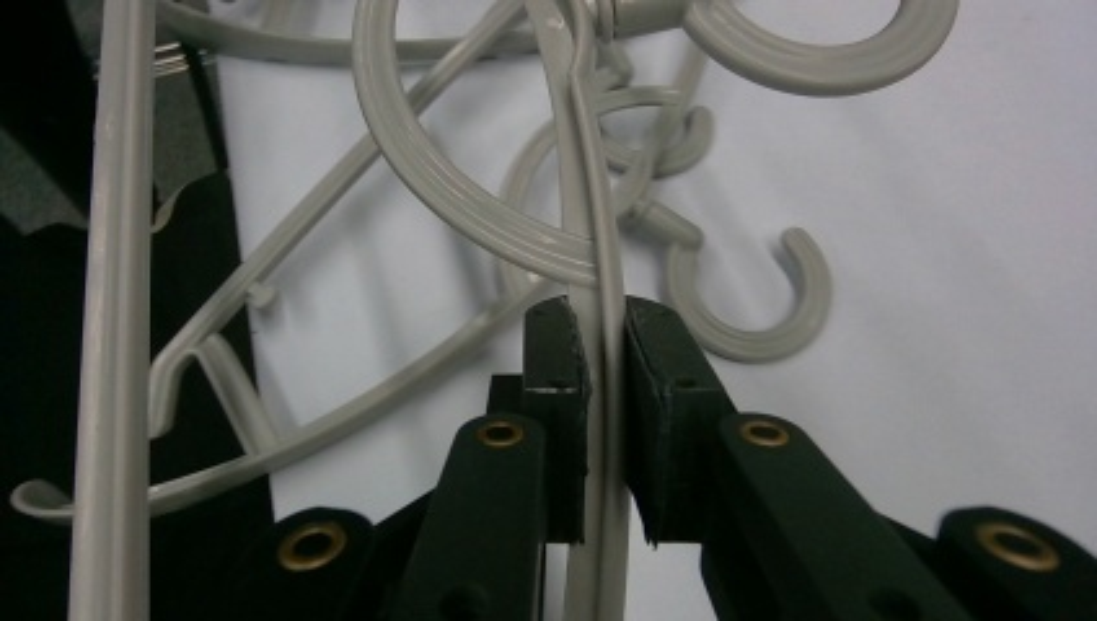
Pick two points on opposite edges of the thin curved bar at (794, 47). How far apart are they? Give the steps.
Actual size ≈ 4.6 cm
Edges: (702, 47), (937, 47)
Size in the image = 937 − 702 = 235 px
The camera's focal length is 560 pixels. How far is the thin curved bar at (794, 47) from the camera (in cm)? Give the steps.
Distance from the camera = focal length × actual size / size in the image = 560 × 4.6 / 235 = 11.0 cm
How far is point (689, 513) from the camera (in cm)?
7.6
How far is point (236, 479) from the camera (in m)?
0.178
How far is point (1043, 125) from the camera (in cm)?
25.4
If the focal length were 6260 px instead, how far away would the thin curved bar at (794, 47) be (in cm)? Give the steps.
Distance from the camera = focal length × actual size / size in the image = 6260 × 4.6 / 235 = 122.5 cm
